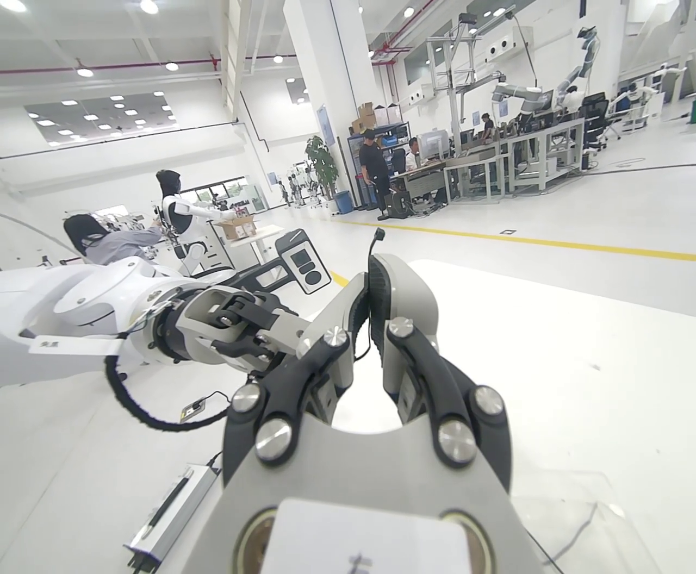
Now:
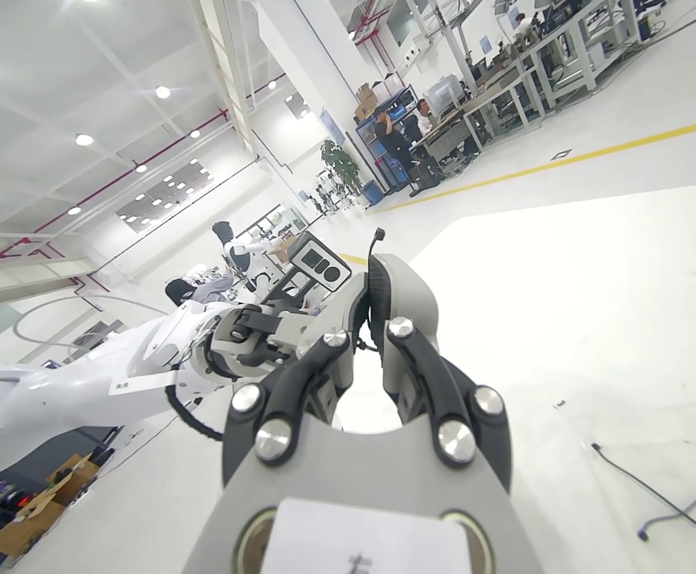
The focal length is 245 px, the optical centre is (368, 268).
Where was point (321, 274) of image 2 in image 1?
[303, 274]
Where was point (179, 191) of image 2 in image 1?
[127, 117]
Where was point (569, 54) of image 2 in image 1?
[533, 155]
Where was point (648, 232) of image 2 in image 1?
[566, 324]
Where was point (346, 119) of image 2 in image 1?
[341, 125]
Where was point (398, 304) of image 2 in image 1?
moved
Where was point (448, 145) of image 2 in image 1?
[424, 188]
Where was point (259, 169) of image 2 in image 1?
[233, 133]
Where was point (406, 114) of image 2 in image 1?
[397, 146]
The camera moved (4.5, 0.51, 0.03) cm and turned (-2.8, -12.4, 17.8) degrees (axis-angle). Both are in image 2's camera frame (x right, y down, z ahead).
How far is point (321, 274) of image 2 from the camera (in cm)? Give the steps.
In image 1: (303, 274)
Lens distortion: small
Corrected for the turn = (303, 274) rotated by (2.8, 12.4, -17.8) degrees = (360, 273)
Parallax in x = 360 - 321 = 39 px
Pixels from centre = 360 - 368 = -8 px
Depth = (focal length * move right - pixels from centre * move ahead) / parallax = (245 * 4.5 - (-8) * 0.03) / 39 = (1102.5 - (-0.24)) / 39 = 1102.74 / 39 = 28.3 cm
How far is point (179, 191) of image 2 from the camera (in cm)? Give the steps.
In image 1: (127, 117)
Lens distortion: small
Corrected for the turn = (127, 117) rotated by (2.8, 12.4, -17.8) degrees = (181, 190)
Parallax in x = 181 - 179 = 2 px, too small to triangulate
Depth by eye: about 594.4 cm
